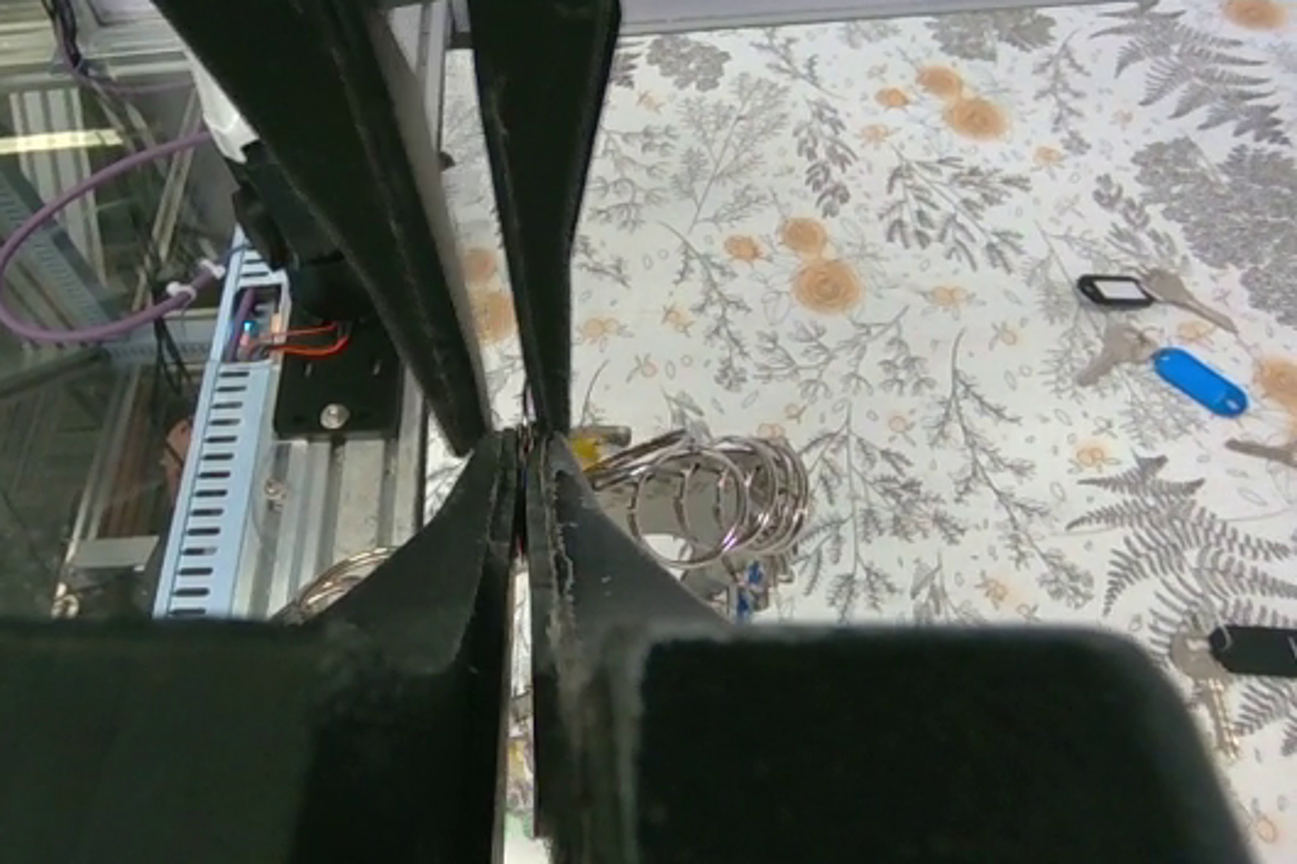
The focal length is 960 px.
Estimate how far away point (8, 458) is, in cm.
53.9
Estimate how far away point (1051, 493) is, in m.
0.478
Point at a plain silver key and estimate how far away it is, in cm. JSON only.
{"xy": [1195, 662], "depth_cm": 42.5}
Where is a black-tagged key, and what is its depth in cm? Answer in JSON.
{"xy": [1102, 290], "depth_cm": 54.0}
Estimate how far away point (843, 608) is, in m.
0.452
